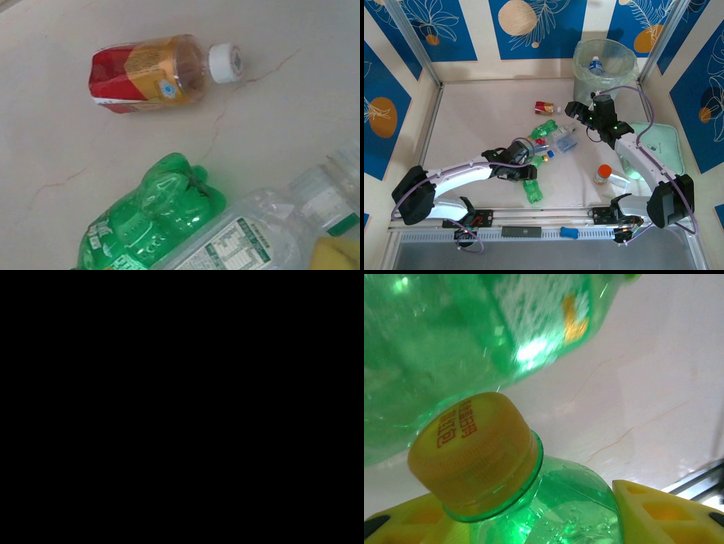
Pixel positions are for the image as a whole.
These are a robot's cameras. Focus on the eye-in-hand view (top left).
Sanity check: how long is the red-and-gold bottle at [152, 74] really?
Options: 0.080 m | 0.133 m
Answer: 0.133 m
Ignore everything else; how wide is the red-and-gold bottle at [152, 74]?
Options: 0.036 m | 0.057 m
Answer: 0.057 m
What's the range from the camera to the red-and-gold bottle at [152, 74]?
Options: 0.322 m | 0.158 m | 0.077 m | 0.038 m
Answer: 0.322 m
